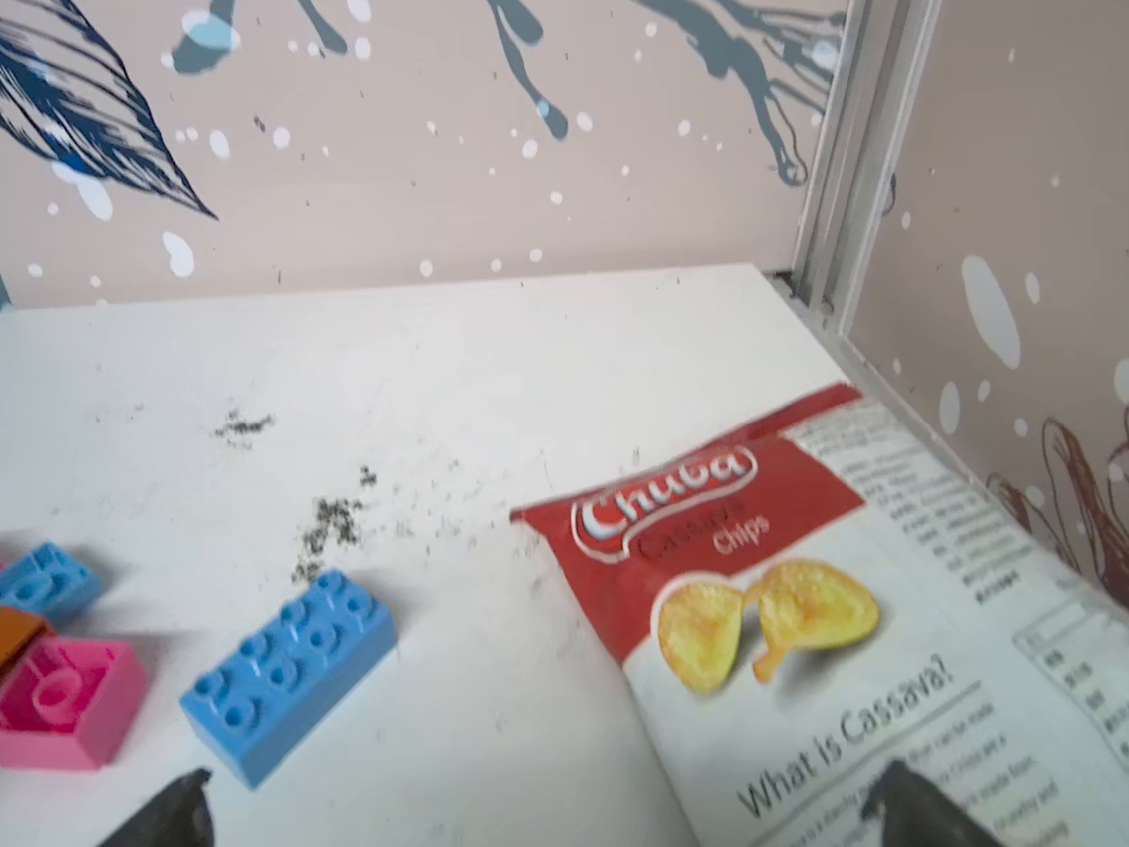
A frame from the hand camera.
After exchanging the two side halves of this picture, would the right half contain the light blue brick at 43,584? yes
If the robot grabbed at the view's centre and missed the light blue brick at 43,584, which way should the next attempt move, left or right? left
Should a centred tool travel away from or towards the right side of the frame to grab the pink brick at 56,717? away from
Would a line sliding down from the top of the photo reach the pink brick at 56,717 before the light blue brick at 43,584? no
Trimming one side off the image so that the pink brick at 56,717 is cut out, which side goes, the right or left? left
